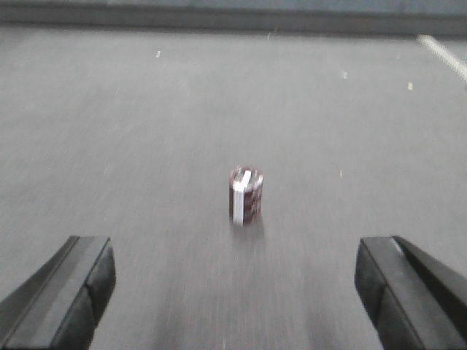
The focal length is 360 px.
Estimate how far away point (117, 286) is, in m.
0.274
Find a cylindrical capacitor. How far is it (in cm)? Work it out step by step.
Pixel: (245, 181)
Opposite edges: (245, 166), (245, 223)
Size in pixels = 223 − 166 = 57 px
Real size ≈ 5.1 cm
Depth = focal length × real size / size in pixels = 360 × 5.1 / 57 = 32.2 cm
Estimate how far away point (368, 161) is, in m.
0.401
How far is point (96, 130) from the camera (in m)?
0.433
